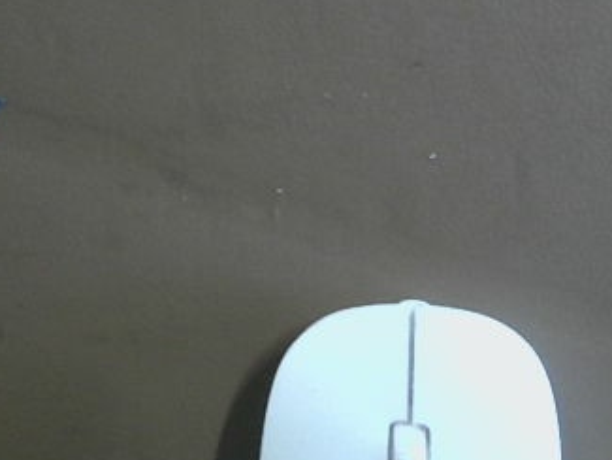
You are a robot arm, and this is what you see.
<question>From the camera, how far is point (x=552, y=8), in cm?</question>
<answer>16.5</answer>
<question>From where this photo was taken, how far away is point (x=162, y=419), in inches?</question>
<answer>7.5</answer>
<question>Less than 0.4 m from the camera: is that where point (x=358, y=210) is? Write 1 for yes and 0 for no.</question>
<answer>1</answer>
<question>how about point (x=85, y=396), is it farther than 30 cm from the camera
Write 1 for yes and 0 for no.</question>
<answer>0</answer>
